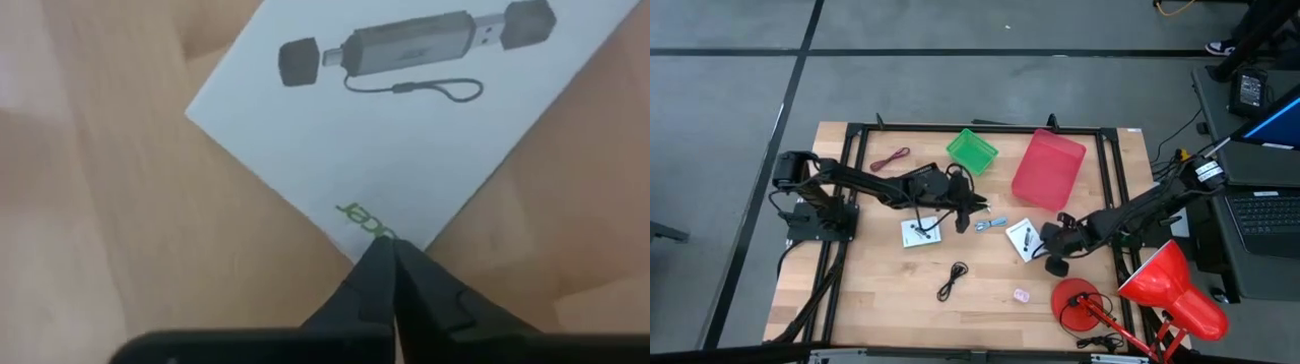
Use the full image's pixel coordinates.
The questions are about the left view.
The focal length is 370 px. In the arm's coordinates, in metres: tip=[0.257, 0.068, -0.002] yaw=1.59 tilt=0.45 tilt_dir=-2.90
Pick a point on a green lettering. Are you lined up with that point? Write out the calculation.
Green lettering: pixel (365, 216)
Going straight down, the gripper lands at: (396, 261)
Error right in the picture ≈ -0.009 m
Error up in the picture ≈ 0.014 m
Picture right, in the arm's axes = (cos(yaw), sin(yaw)) = (cos(1.59), sin(1.59)) = (-0.019, 1.000)
Picture up, in the arm's axes = (-sin(yaw), cos(yaw)) = (-1.000, -0.019)
Move = error right · picture right + error up · picture up = -0.009 · (-0.019, 1.000) + 0.014 · (-1.000, -0.019) = (-0.014, -0.009) m
Goal = tip + move = (0.257, 0.068) + (-0.014, -0.009) = (0.243, 0.059) m
Length of the move = √((-0.014)² + (-0.009)²) = 0.017 m
Lined up (within 0.02 m)? 0.017 < 0.02, so yes
